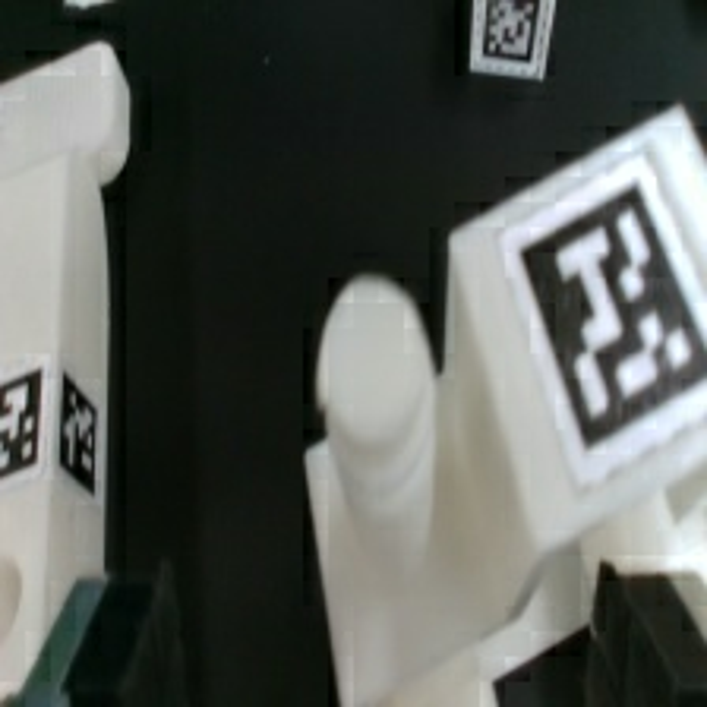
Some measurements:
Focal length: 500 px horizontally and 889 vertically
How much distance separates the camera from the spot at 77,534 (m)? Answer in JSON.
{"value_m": 0.163}
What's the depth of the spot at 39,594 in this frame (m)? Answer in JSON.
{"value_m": 0.145}
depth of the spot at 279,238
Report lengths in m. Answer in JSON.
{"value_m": 0.203}
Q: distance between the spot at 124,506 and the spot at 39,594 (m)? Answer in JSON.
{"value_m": 0.037}
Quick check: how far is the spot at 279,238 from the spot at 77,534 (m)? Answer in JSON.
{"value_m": 0.093}
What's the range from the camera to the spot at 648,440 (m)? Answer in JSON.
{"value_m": 0.066}
